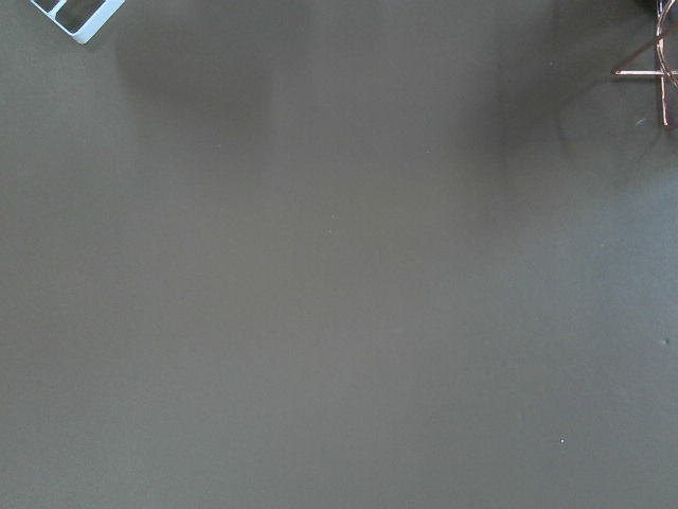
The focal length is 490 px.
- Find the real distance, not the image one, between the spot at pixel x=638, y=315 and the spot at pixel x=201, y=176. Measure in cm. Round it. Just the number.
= 34
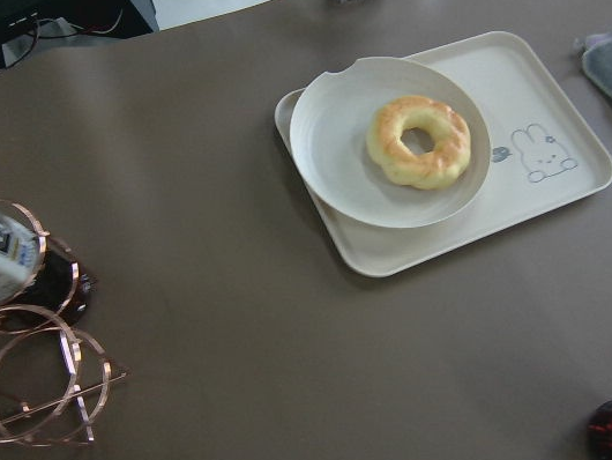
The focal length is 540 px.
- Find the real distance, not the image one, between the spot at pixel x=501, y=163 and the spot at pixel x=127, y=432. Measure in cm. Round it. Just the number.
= 44
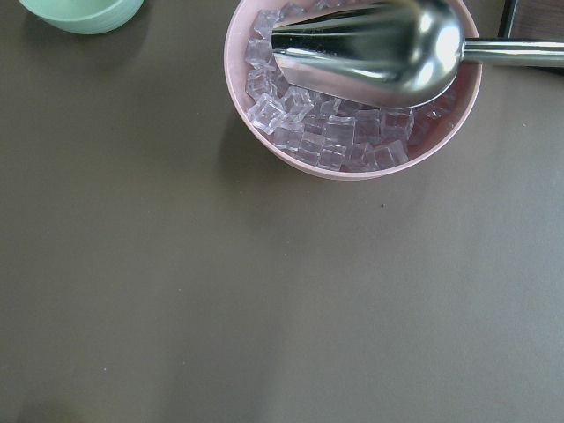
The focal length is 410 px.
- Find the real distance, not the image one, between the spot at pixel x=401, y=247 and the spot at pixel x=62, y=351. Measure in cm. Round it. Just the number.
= 33
